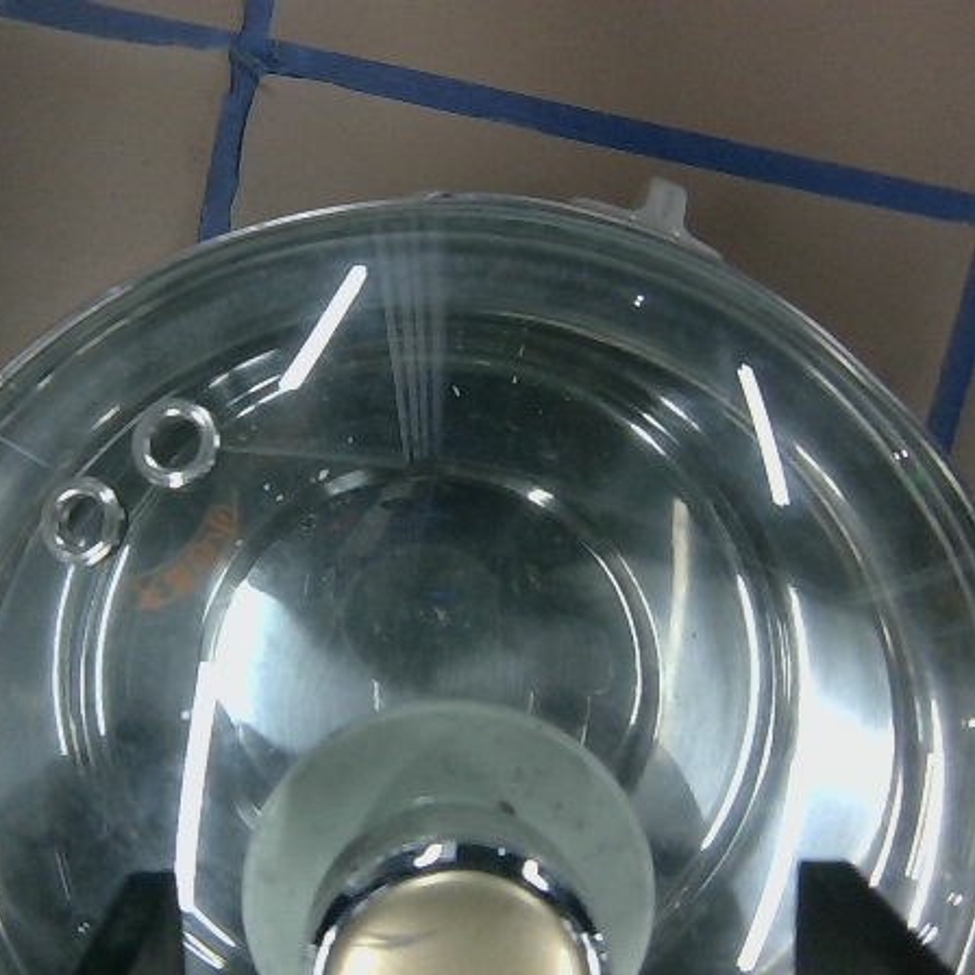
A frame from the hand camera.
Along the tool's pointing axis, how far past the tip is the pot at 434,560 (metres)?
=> 0.083 metres
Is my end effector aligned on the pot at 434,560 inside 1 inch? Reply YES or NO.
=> NO
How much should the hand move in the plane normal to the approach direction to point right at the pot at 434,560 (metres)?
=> left: 0.006 metres, up: 0.042 metres
